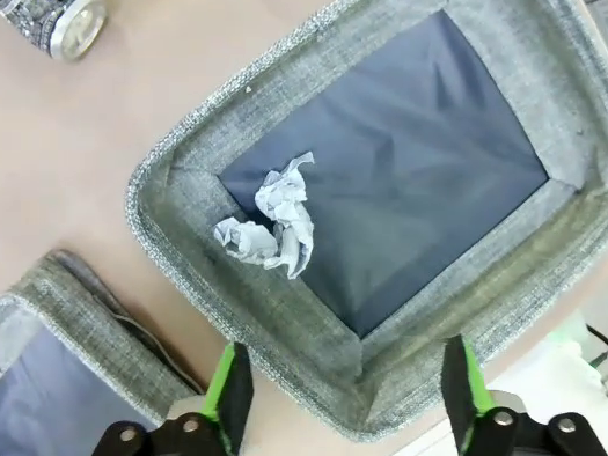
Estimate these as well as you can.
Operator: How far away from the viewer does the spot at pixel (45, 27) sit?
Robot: 20.6cm
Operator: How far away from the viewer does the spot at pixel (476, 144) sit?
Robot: 28.8cm
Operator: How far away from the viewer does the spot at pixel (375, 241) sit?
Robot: 29.4cm
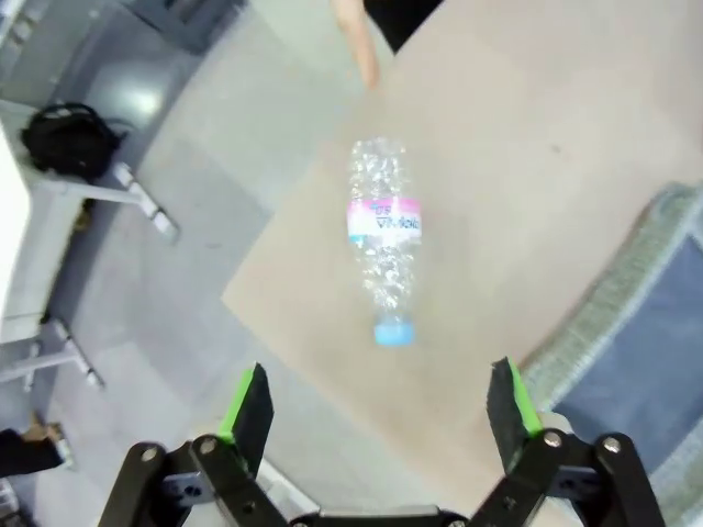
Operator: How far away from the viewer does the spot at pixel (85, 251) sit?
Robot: 171.5cm
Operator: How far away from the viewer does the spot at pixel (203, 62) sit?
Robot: 144.6cm
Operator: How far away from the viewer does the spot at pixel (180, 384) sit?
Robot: 154.9cm
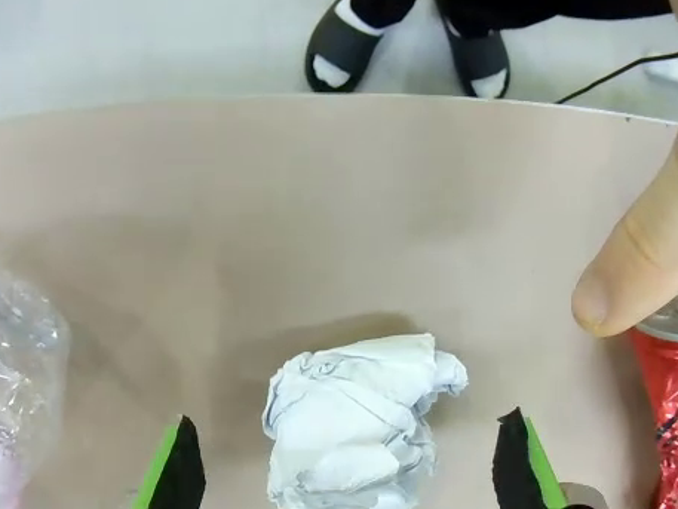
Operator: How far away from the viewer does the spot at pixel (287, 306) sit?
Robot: 15.1cm
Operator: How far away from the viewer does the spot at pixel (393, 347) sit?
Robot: 13.8cm
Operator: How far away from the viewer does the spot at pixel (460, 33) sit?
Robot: 85.1cm
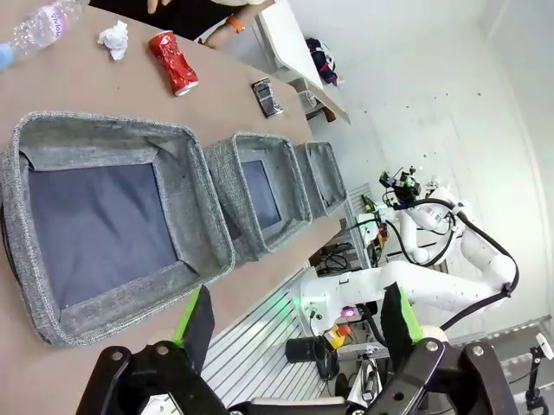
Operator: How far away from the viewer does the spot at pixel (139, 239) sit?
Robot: 39.7cm
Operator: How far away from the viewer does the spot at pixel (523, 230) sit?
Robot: 287.7cm
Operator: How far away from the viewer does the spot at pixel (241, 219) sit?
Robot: 52.1cm
